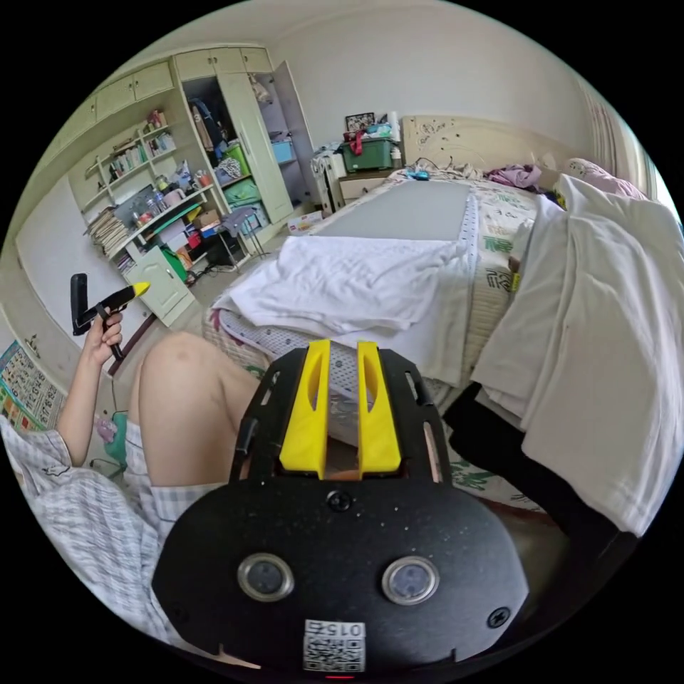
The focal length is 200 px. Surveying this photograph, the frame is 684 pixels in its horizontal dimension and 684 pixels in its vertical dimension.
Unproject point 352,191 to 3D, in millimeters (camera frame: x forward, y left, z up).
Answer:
(1601, -101, 1498)

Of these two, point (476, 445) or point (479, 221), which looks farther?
point (479, 221)

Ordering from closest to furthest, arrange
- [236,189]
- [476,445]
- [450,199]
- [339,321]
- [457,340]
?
[476,445]
[457,340]
[339,321]
[450,199]
[236,189]

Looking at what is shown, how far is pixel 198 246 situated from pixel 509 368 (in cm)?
260.8

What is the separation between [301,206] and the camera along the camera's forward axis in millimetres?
2342

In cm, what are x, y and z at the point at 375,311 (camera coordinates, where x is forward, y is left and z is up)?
(34.1, -5.8, 6.1)

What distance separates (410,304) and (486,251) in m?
0.321

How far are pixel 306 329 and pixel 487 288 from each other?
367 millimetres

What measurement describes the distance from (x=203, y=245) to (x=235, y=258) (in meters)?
0.490

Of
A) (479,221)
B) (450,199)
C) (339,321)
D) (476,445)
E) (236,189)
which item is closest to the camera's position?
(476,445)

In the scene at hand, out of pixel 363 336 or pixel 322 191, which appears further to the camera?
pixel 322 191

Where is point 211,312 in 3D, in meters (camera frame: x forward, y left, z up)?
(0.485, 0.362, 0.094)

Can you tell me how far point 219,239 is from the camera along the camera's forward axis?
5.291 feet

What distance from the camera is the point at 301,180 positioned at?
2.204 meters

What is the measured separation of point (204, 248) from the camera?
70.29 inches

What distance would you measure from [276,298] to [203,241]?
2.138 meters

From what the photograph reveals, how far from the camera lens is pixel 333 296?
0.391 metres

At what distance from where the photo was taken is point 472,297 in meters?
0.324

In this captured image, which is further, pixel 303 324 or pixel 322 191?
pixel 322 191

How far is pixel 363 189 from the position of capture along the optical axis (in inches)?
60.72

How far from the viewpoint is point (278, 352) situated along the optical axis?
349 millimetres

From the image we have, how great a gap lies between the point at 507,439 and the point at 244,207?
2099 mm

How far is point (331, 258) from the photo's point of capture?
0.494 metres
